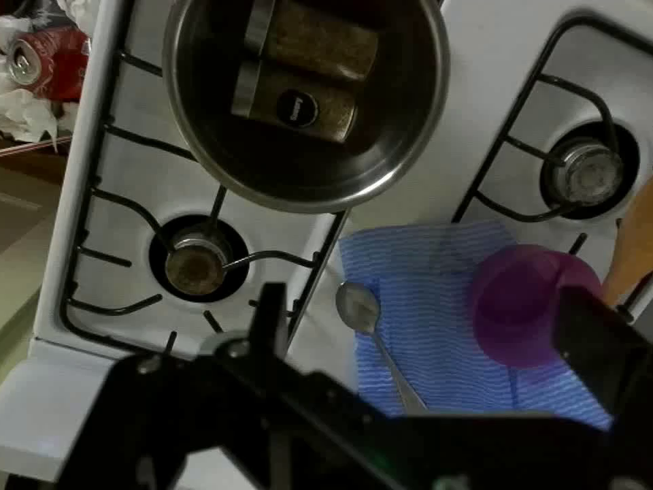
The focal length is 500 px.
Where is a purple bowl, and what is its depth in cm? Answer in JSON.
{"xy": [524, 273], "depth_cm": 46.9}
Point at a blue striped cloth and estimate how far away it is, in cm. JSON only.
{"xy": [415, 263], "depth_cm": 48.9}
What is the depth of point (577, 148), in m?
0.471
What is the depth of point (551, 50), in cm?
42.9
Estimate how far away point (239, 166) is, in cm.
35.2
